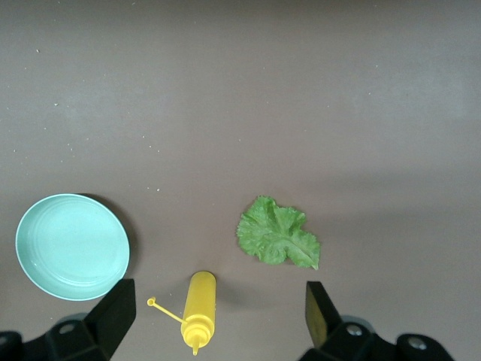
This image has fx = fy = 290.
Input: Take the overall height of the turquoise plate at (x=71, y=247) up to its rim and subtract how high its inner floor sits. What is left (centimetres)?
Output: About 1.9 cm.
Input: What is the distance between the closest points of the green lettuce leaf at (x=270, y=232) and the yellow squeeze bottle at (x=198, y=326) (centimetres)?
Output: About 7.1 cm.
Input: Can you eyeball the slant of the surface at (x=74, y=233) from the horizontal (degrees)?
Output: About 1 degree.
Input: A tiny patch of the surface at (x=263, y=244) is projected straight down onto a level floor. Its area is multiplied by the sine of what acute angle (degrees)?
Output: About 77 degrees.
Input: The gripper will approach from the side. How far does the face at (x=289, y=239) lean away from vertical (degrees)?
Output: About 76 degrees.
